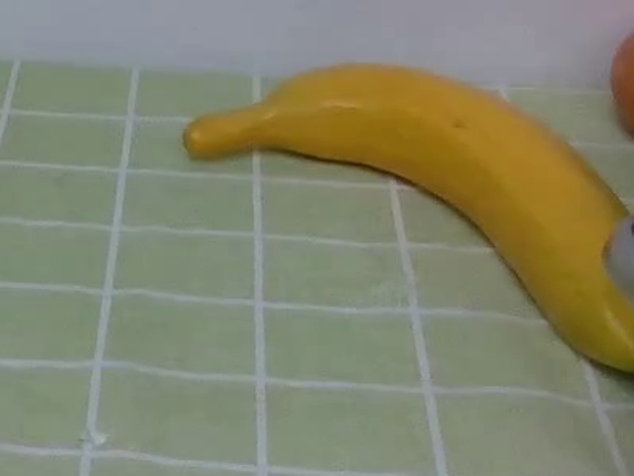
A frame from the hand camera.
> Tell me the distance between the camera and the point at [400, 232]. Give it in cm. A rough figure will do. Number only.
47
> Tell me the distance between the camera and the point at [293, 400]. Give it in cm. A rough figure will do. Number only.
40
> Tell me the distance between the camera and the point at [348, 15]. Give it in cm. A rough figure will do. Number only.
55
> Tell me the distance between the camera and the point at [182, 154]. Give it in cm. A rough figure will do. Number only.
50
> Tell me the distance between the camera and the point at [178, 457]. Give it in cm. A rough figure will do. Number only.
37
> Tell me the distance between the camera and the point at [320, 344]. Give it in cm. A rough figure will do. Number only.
42
